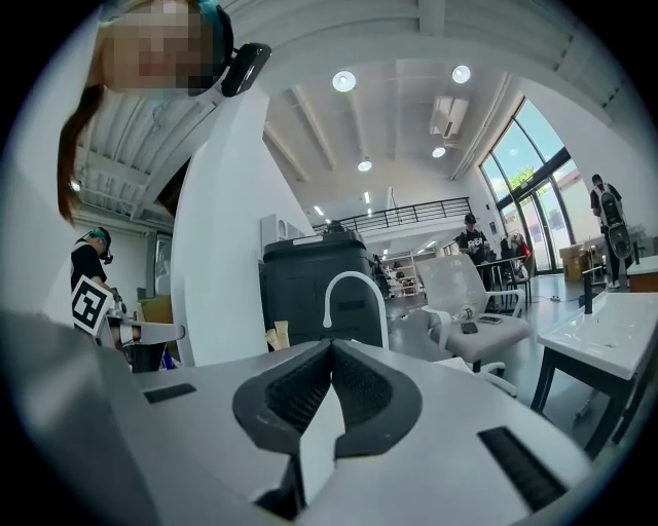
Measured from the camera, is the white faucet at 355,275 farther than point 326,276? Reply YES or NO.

NO

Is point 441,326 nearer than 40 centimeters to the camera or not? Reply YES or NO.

NO

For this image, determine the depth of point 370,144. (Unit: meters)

Roughly 4.314 meters.

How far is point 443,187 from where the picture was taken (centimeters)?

477.6 centimeters or so.

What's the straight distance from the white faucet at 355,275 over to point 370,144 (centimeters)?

Estimated: 571.4 centimeters.

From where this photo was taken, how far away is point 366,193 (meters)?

5.571 meters or so.

